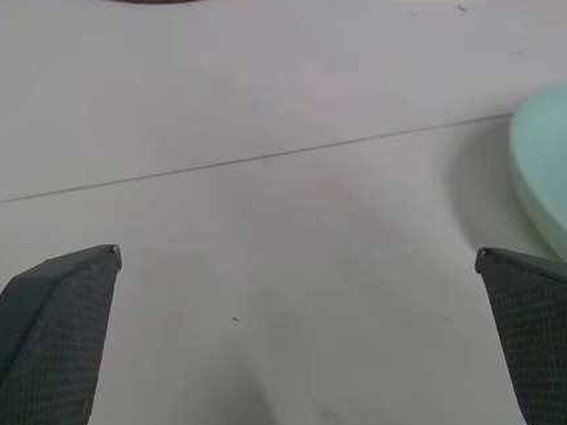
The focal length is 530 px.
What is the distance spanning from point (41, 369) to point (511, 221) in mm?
212

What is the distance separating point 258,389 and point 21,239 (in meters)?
0.11

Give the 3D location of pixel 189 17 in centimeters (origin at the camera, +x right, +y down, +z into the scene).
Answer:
(-6.7, -13.7, 36.9)

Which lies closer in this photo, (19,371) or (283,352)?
(19,371)

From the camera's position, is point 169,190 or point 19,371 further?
point 169,190

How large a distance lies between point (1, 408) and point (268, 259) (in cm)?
14.5

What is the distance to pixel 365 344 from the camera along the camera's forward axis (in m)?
0.17

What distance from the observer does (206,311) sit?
0.18 metres

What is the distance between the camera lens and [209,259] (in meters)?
0.20

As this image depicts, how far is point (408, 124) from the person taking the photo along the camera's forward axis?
0.29 meters

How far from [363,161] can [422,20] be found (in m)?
0.21

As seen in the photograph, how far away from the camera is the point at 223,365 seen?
163mm

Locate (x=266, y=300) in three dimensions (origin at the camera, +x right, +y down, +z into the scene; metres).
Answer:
(-0.006, 0.031, 0.184)

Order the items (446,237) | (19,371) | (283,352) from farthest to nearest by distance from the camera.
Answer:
(446,237)
(283,352)
(19,371)

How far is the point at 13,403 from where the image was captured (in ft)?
0.19

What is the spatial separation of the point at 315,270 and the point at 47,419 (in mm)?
138

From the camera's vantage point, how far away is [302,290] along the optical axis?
18.9 cm

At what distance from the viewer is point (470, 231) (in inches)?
8.82

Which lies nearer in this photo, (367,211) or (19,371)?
(19,371)

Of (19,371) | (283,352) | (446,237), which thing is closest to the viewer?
(19,371)

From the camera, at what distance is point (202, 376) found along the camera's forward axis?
0.16 metres

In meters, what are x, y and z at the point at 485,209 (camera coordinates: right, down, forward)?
(0.089, -0.001, 0.237)
